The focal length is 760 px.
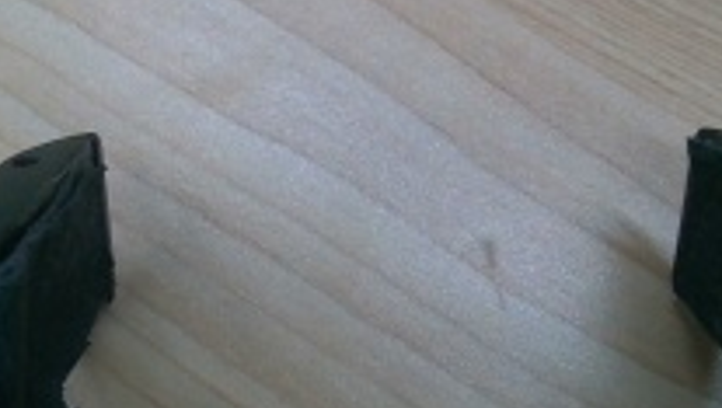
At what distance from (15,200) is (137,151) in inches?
1.61

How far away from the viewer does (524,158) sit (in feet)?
0.372

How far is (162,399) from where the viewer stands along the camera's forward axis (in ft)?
0.320

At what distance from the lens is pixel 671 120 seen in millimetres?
117

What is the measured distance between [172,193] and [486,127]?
4.8 cm

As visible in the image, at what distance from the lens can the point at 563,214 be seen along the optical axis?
11.0 centimetres

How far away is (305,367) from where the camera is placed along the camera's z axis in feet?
0.329

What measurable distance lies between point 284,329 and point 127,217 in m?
0.028

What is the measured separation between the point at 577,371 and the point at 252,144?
0.178 ft

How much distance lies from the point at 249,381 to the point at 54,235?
3.7 centimetres

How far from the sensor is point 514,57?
12.1 centimetres

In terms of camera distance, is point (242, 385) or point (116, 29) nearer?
point (242, 385)

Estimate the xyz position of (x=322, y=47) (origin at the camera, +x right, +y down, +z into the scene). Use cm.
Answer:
(-0.6, -2.5, 12.0)

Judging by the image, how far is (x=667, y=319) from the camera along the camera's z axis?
10.5cm

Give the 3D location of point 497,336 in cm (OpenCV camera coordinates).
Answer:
(1.8, 1.7, 10.3)

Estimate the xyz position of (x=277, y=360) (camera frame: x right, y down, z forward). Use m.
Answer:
(-0.011, 0.020, 0.100)

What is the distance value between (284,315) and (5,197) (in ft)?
0.138

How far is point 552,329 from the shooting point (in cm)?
10.4

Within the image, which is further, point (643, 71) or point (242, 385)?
point (643, 71)

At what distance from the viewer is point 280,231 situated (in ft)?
0.352

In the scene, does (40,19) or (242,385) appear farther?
(40,19)
